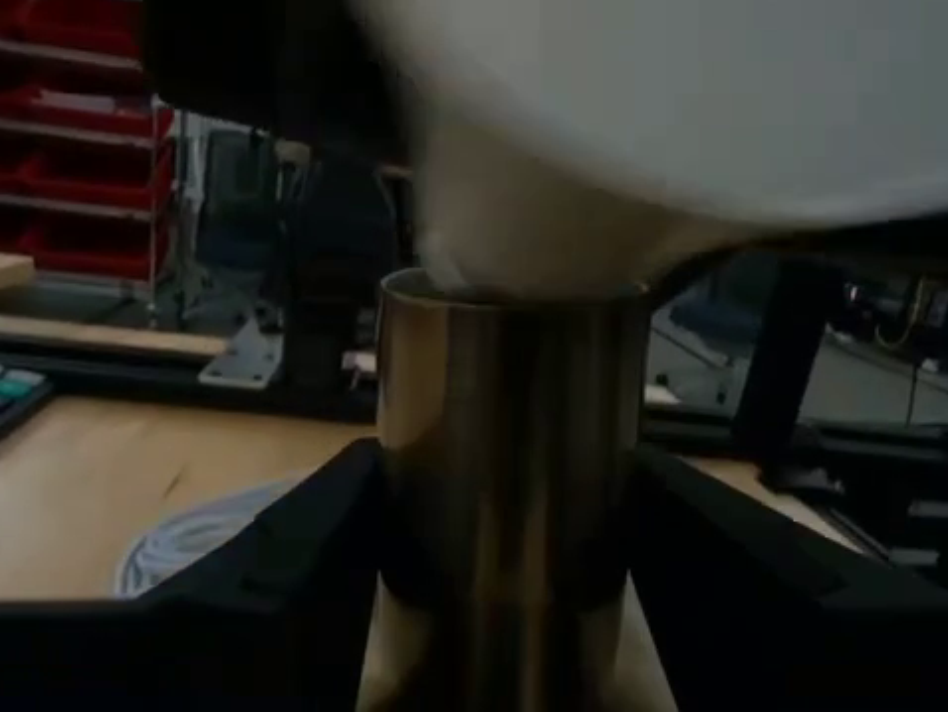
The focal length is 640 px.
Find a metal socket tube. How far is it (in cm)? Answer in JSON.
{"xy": [508, 375], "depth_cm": 7.7}
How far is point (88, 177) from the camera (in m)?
2.761
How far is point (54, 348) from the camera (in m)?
0.503
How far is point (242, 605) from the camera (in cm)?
5.6
